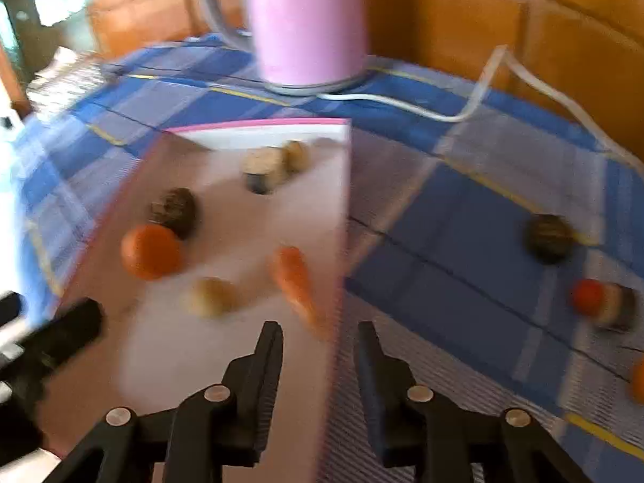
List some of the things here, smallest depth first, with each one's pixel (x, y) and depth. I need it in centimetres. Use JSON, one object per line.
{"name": "orange oval object", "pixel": [588, 295], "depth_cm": 16.7}
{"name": "beige round object", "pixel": [209, 297], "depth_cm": 18.5}
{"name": "orange carrot", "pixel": [289, 271], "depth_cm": 18.6}
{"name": "orange ball", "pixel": [149, 251], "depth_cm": 18.7}
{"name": "dark brown round object", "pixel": [550, 239], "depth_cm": 19.5}
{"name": "dark brown round object", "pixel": [177, 210], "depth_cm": 22.1}
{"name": "beige round object", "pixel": [296, 153], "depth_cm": 25.8}

